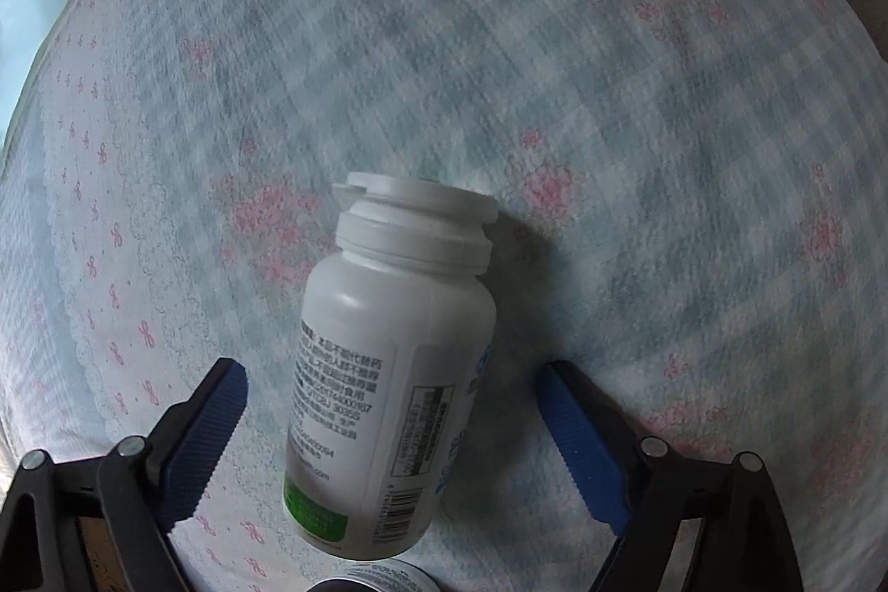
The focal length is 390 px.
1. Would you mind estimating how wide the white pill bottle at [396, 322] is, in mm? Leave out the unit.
43
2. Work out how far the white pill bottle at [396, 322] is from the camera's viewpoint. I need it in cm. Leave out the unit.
7.8
